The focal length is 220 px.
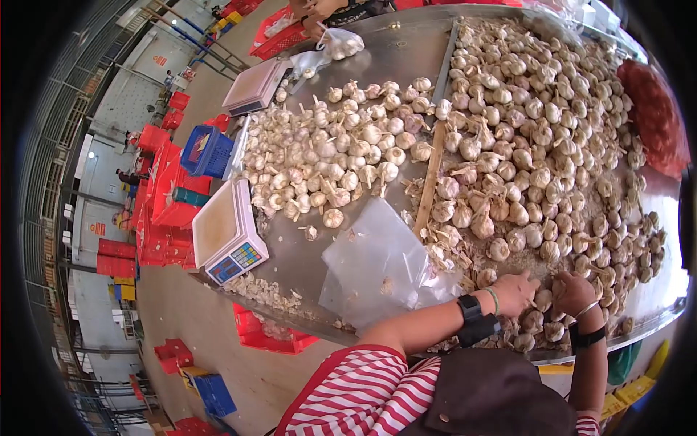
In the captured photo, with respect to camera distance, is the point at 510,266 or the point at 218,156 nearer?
the point at 510,266

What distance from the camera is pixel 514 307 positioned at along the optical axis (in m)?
0.322

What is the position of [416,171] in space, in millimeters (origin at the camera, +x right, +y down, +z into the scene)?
(156, -126, 559)

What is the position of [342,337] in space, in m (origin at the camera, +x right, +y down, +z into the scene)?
(-0.037, 0.310, 0.531)

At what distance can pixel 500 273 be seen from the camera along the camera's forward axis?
1.385 ft

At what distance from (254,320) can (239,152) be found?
1328mm

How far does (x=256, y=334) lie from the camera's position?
1.419m

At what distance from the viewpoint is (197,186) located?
1.153m

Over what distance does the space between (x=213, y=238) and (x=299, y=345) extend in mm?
866

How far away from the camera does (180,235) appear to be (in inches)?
70.36

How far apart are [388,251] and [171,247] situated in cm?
229.4

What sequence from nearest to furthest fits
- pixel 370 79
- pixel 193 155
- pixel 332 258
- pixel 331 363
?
1. pixel 331 363
2. pixel 332 258
3. pixel 370 79
4. pixel 193 155

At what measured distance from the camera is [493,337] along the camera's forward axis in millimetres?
387

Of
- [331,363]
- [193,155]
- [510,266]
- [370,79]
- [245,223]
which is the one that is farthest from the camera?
[193,155]

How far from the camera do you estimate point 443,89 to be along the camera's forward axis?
53.6 cm

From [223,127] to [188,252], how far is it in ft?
4.566

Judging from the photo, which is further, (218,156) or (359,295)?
(218,156)

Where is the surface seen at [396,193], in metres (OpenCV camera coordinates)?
(0.102, -0.067, 0.567)

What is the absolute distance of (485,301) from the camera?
0.325 meters

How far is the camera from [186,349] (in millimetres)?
2118

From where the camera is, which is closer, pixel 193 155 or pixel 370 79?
pixel 370 79

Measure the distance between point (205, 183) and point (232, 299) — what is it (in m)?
0.952

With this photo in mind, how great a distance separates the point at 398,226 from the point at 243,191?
0.552 meters
